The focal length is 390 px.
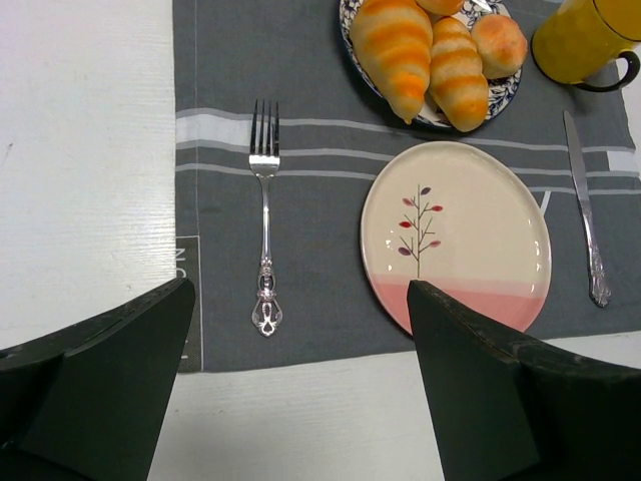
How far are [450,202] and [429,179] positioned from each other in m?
0.031

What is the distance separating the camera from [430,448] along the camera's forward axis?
0.349 meters

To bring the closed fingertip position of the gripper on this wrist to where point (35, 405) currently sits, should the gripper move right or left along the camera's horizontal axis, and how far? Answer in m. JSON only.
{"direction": "left", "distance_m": 0.043}

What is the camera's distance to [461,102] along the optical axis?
0.373 meters

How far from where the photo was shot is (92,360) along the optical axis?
0.084 m

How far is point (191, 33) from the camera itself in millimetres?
358

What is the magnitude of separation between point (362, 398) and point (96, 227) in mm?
263

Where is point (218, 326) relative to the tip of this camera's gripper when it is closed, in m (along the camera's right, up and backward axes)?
(-0.071, -0.050, -0.170)

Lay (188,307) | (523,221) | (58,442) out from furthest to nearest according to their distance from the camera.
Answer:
(523,221), (188,307), (58,442)

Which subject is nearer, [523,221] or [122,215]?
[122,215]

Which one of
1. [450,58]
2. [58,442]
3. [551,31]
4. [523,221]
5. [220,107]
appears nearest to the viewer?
[58,442]

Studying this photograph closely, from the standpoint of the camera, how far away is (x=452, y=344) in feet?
0.342

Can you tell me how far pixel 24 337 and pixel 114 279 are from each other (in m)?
0.073

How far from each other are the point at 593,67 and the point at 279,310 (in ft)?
1.443

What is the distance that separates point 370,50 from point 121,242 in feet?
0.909

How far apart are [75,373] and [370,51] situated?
365 millimetres

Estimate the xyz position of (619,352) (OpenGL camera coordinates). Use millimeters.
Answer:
(332, -117, -421)

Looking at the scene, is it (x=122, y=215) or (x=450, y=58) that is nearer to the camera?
(x=122, y=215)

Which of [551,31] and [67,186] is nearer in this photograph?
[67,186]

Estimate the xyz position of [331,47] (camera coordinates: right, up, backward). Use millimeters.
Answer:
(18, 198, -393)

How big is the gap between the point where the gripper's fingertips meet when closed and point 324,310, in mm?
200

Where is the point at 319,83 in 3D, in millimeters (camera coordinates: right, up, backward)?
(7, 157, -383)

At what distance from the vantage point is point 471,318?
10.4 centimetres

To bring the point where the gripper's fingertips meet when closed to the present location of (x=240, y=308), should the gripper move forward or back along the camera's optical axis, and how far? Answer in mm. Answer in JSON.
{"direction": "forward", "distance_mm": 177}

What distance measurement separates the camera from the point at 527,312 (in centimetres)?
38.6

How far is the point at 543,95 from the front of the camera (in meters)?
0.458

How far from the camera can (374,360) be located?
0.350m
